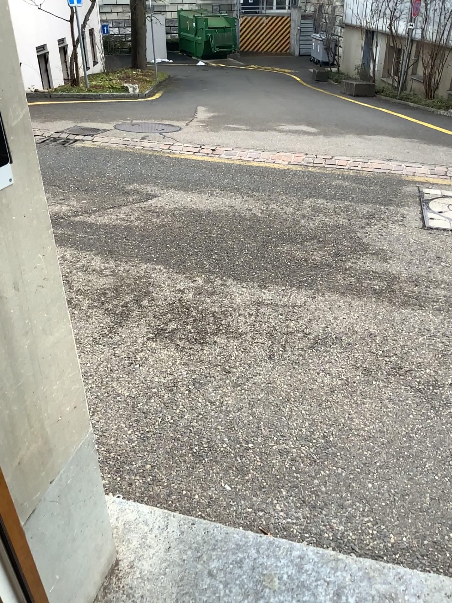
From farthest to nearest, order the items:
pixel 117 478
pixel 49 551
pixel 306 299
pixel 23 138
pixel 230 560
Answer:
pixel 306 299 > pixel 117 478 > pixel 230 560 > pixel 49 551 > pixel 23 138

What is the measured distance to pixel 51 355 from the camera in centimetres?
102

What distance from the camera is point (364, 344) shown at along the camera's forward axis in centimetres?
273

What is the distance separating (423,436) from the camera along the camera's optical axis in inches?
84.5

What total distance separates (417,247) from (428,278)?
0.52 meters

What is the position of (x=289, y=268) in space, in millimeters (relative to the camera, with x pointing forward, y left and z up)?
(3494, -451, 184)

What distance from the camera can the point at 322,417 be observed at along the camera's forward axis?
2.23 m

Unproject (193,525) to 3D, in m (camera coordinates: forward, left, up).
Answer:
(1.61, 0.10, -0.74)

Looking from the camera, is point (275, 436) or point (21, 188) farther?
point (275, 436)

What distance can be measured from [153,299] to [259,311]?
0.65m

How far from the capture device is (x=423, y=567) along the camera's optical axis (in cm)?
161

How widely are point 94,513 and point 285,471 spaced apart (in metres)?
0.86

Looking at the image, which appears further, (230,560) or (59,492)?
(230,560)

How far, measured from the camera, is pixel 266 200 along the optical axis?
470cm

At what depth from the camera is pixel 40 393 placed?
99 cm

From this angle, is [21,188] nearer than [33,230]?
Yes

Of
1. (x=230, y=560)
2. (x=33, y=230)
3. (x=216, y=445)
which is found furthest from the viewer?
(x=216, y=445)

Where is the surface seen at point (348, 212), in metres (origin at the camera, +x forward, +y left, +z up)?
(4.50, -1.11, 0.75)

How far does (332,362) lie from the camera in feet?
8.45

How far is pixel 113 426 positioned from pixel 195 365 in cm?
56

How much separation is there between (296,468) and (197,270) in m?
1.74

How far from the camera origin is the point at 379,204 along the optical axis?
4.68m

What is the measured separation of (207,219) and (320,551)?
308 cm
